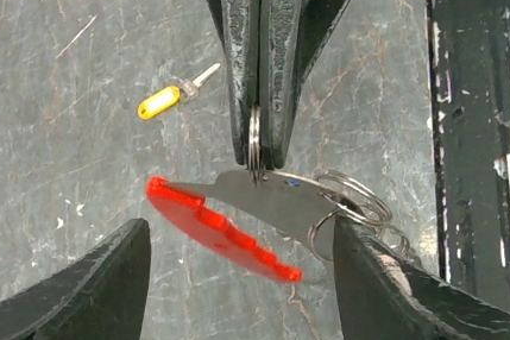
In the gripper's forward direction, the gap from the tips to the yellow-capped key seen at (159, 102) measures 29.6 cm.
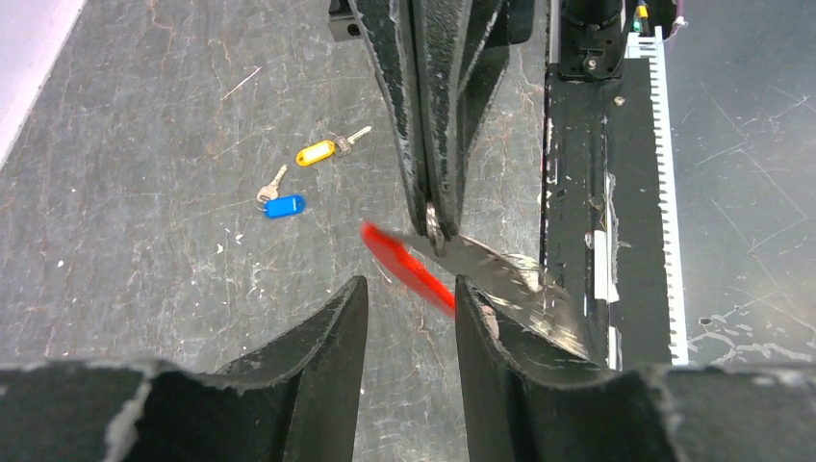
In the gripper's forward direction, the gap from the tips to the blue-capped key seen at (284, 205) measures 24.2 cm.
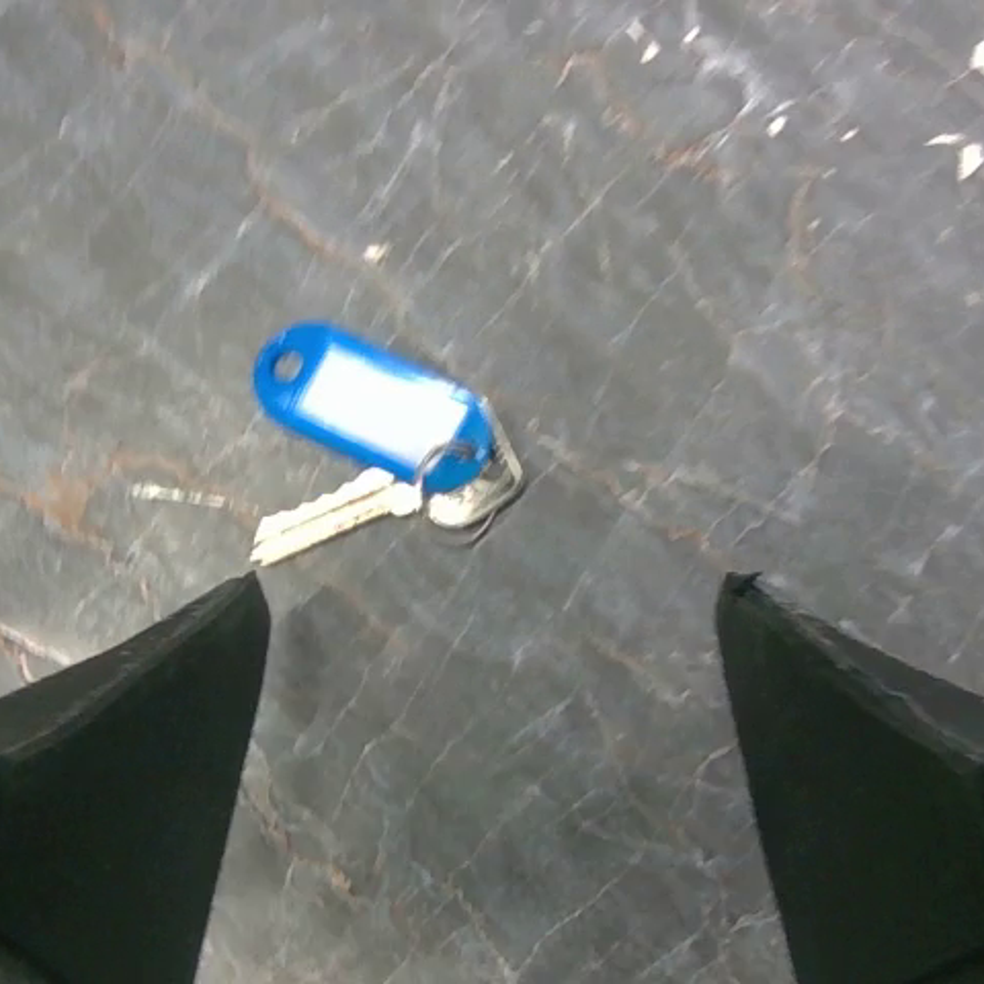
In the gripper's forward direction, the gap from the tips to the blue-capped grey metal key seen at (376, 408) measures 3.8 cm.
